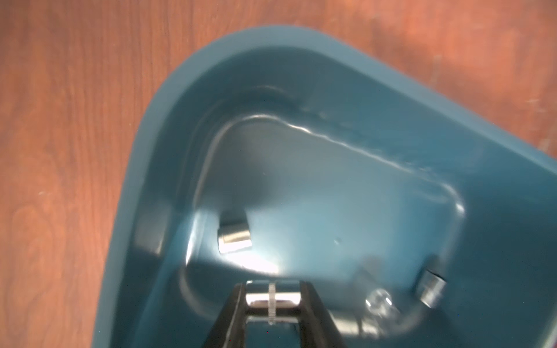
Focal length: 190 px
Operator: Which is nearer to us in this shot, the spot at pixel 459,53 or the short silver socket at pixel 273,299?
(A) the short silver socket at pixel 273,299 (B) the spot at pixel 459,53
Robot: A
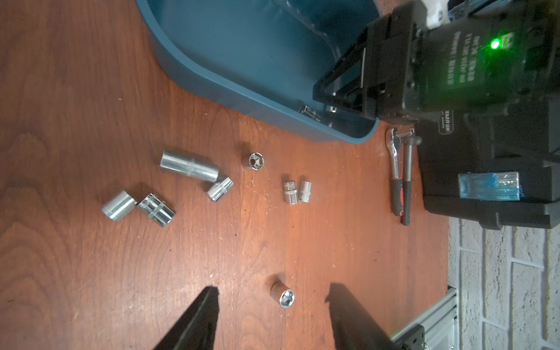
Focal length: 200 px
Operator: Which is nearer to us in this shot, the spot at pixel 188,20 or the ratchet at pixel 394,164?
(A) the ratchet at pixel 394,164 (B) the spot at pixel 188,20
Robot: B
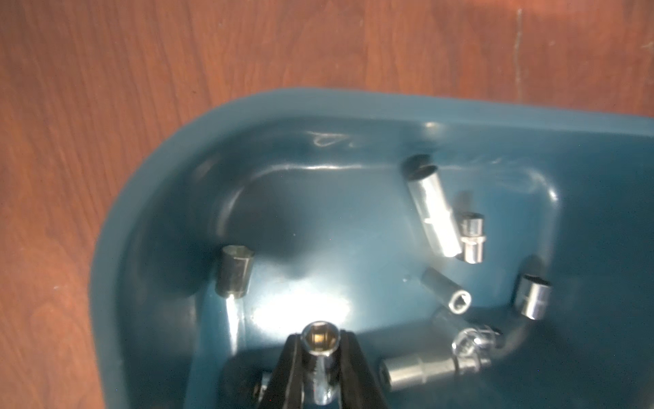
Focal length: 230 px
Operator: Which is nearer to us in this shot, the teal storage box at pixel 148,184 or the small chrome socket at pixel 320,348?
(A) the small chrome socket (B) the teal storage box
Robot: B
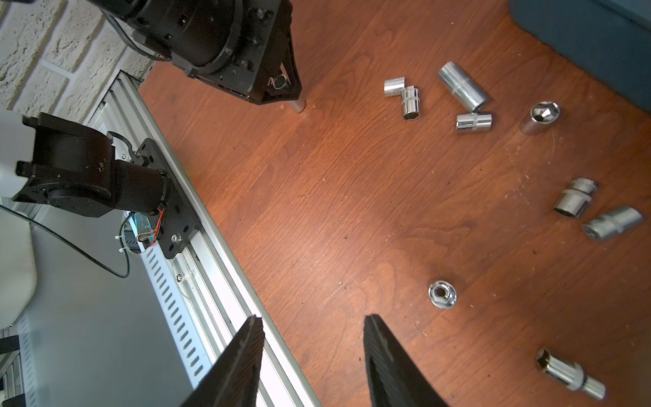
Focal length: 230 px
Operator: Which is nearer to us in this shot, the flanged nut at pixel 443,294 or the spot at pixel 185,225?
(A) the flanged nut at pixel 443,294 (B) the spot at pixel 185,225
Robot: A
